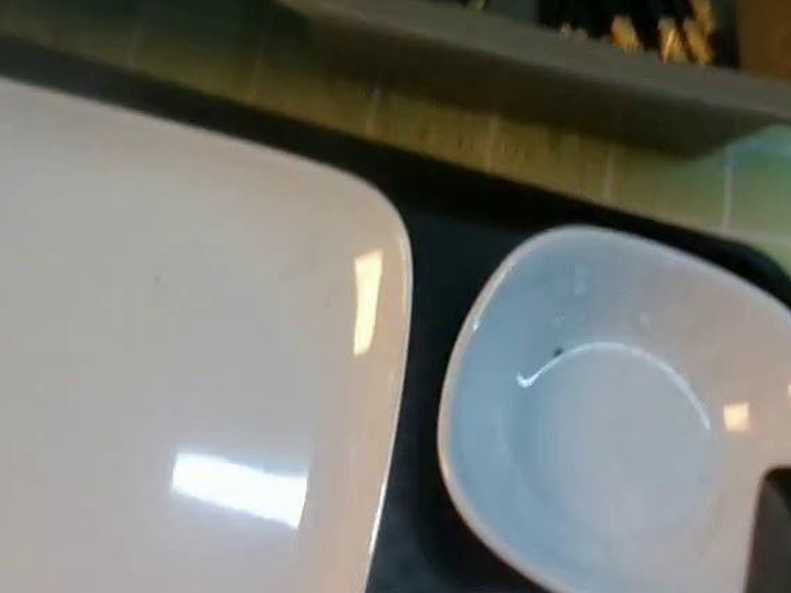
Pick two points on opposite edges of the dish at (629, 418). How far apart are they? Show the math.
Actual span ≈ 12.9 cm
Edges: (542, 587), (710, 266)
Span in the image = √((710 - 542)² + (587 - 266)²) = 362 px
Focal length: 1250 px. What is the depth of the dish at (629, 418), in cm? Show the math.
Distance from the camera = focal length × actual span / span in the image = 1250 × 12.9 / 362 = 44.5 cm
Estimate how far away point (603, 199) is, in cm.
48.7
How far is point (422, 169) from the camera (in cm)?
47.2
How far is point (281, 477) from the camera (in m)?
0.423
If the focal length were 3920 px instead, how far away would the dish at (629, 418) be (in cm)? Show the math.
Distance from the camera = focal length × actual span / span in the image = 3920 × 12.9 / 362 = 139.7 cm
